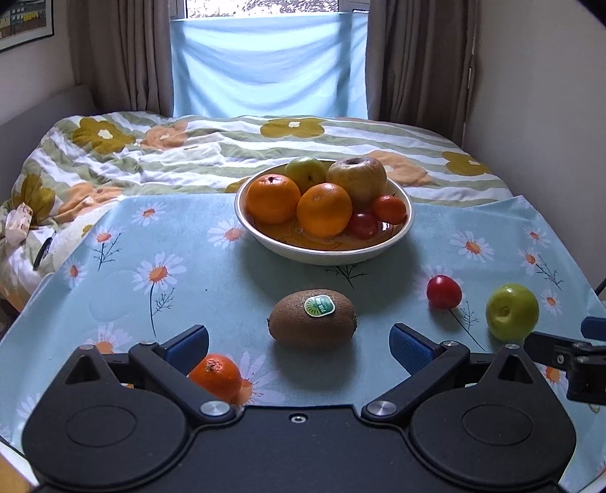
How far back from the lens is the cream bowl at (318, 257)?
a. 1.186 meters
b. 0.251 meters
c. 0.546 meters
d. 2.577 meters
b

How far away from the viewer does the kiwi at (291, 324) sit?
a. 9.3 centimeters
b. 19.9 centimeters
b

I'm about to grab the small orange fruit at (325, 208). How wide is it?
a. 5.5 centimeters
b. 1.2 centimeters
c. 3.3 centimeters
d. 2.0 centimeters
a

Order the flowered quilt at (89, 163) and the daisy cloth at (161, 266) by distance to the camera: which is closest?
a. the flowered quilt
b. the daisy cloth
b

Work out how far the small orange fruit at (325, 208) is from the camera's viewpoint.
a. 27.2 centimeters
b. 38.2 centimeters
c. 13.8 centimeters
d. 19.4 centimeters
a

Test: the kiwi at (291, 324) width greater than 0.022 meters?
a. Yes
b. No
a

